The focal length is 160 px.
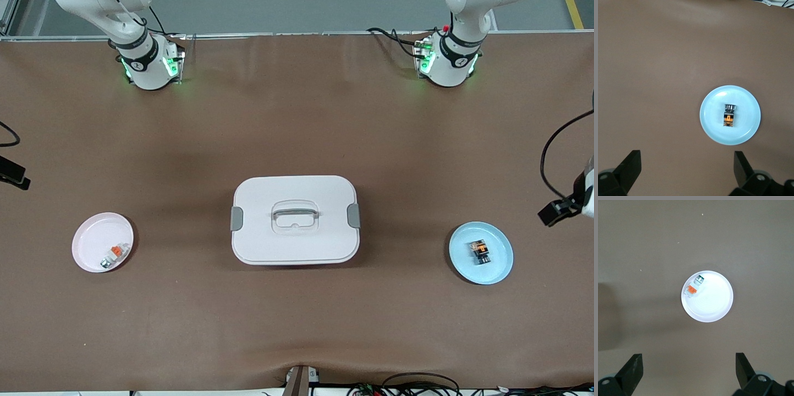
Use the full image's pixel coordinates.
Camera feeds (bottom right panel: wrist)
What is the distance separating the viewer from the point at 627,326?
599mm

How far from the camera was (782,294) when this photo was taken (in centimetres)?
56.9

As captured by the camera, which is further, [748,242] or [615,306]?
[615,306]

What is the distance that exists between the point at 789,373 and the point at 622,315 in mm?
679

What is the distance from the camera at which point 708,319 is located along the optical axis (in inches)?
22.66

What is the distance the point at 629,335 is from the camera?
23.73 inches

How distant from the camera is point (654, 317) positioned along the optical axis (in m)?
0.592

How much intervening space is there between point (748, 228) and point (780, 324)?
1.209ft

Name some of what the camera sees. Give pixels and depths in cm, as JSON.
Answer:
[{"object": "connector", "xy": [691, 289], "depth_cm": 54.8}]

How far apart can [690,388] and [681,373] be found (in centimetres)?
7.4

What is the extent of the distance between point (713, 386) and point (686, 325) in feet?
0.884

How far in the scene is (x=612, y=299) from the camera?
590 mm

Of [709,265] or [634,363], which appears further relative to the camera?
[709,265]

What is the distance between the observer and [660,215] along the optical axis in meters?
0.555

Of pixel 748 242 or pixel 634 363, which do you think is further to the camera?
pixel 748 242

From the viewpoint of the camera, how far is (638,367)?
140 millimetres

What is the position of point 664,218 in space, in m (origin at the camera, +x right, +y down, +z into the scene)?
(-0.110, -0.280, 0.555)

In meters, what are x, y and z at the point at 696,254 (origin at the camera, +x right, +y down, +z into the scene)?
(0.002, -0.154, 0.565)
